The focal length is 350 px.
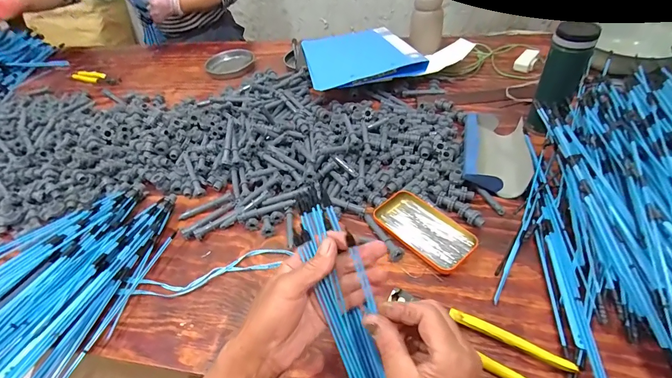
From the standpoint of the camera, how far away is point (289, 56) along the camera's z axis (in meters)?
1.005

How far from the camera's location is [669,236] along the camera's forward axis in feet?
1.305

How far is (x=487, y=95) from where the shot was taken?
77.4 cm

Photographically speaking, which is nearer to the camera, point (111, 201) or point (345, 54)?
point (111, 201)

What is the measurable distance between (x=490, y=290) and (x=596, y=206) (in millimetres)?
175

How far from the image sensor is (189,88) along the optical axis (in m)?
0.968

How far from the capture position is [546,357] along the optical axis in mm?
385

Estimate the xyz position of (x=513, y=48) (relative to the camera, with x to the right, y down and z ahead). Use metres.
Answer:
(0.445, -0.353, 0.884)

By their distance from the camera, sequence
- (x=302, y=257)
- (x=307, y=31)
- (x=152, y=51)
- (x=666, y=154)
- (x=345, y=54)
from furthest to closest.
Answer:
(x=307, y=31), (x=152, y=51), (x=345, y=54), (x=666, y=154), (x=302, y=257)

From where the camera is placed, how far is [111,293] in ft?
1.649

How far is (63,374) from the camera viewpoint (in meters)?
0.436

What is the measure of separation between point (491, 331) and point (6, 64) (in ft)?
5.142

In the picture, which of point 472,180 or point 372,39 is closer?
point 472,180

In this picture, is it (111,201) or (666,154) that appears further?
(111,201)

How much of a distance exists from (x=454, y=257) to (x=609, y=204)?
7.97 inches

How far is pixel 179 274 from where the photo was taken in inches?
20.68

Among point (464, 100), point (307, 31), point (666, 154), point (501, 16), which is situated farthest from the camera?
point (307, 31)

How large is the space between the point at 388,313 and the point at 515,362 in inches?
8.27

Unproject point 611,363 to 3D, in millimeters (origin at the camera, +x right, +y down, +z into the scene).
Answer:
(306, 194, 392)

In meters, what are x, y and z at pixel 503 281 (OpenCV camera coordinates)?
(0.220, 0.121, 0.464)

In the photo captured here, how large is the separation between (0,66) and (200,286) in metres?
1.212

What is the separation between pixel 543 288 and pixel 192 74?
3.275 ft

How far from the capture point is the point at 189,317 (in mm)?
481
